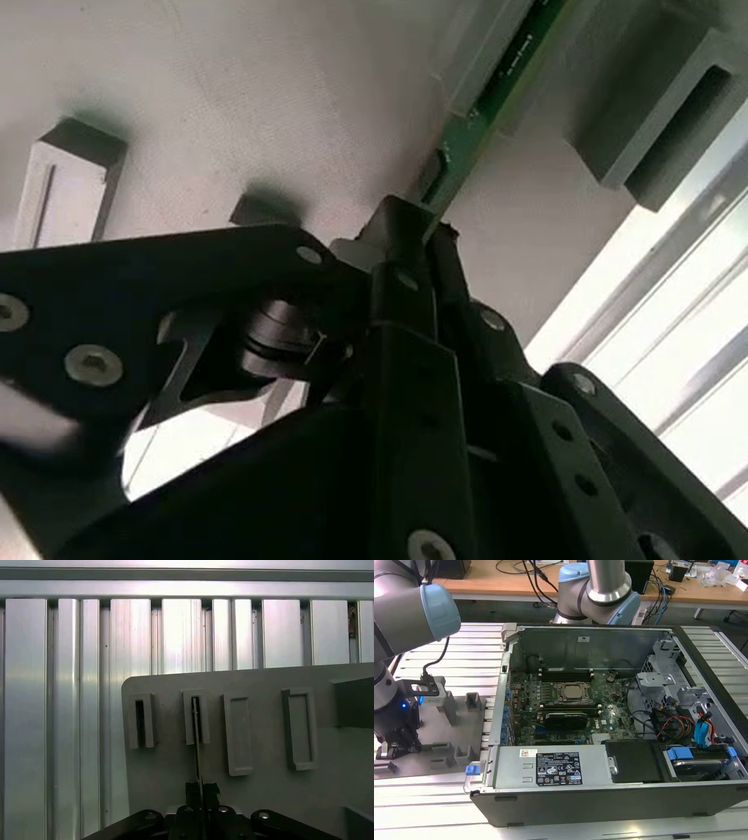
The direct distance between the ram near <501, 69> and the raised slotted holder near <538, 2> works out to 1.4 centimeters.
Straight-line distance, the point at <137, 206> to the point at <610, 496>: 13.0 centimeters.
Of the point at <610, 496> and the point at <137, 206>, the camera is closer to the point at <610, 496>.
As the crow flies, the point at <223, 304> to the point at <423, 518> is 4.5 centimeters.
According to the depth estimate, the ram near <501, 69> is 12.6 centimeters from the camera.
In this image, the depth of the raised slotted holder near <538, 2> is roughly 11.9 centimeters.
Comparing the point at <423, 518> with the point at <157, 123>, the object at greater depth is the point at <157, 123>.
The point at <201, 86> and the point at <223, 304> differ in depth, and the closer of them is the point at <223, 304>.
